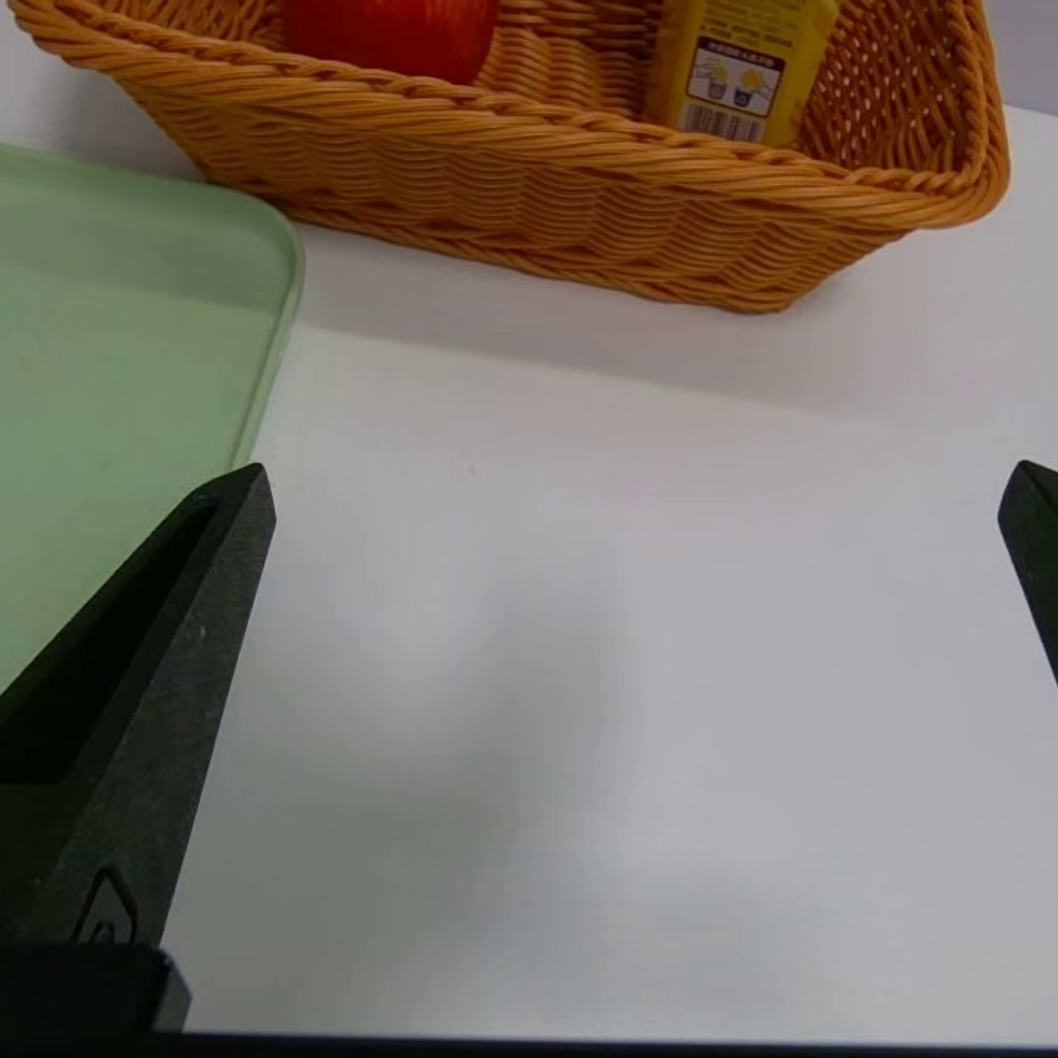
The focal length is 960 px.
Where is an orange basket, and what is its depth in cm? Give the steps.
Location: (507, 171)
Opposite edges: (190, 155), (1007, 155)
Size in the image = 1007 - 190 = 817 px
True size: about 26.0 cm
Depth = focal length * true size / size in the image = 960 * 26.0 / 817 = 30.6 cm
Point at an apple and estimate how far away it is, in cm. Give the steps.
Location: (422, 46)
Opposite edges: (285, 42), (490, 42)
Size in the image = 490 - 285 = 205 px
True size: about 6.9 cm
Depth = focal length * true size / size in the image = 960 * 6.9 / 205 = 32.3 cm
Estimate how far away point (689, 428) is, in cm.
32.9
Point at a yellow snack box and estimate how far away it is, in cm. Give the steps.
Location: (736, 46)
Opposite edges: (657, 47), (816, 75)
Size in the image = sqrt((816 - 657)^2 + (75 - 47)^2) = 161 px
True size: about 5.8 cm
Depth = focal length * true size / size in the image = 960 * 5.8 / 161 = 34.6 cm
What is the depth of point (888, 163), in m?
0.33
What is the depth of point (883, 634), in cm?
30.1
